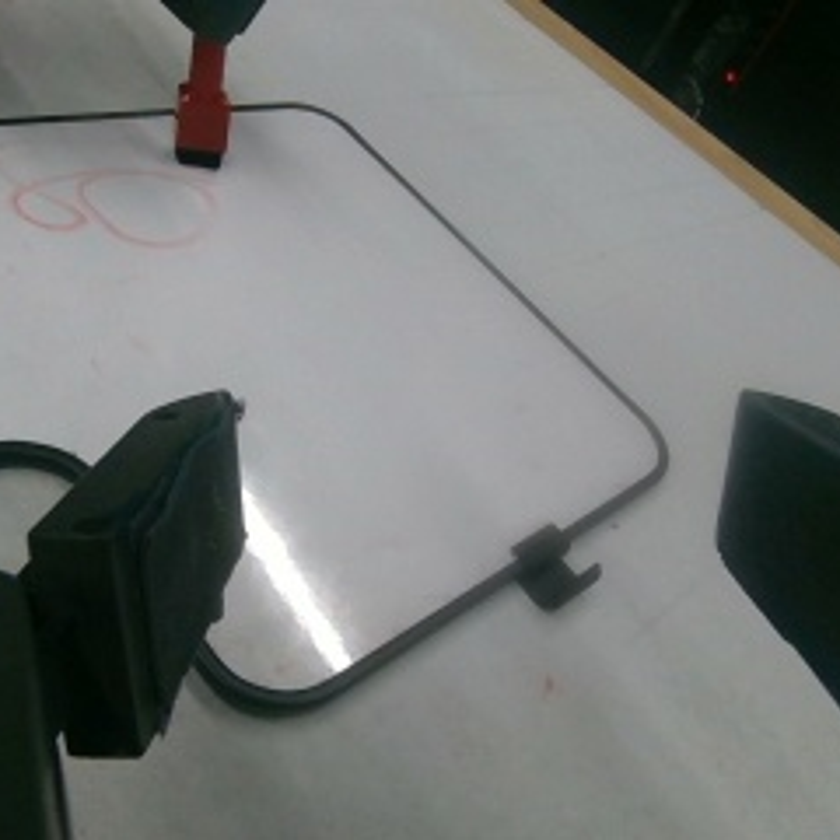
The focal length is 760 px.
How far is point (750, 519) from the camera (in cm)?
9.5
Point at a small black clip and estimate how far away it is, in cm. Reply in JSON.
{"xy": [554, 586], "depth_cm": 19.0}
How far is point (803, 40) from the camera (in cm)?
160.7
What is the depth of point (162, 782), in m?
0.14
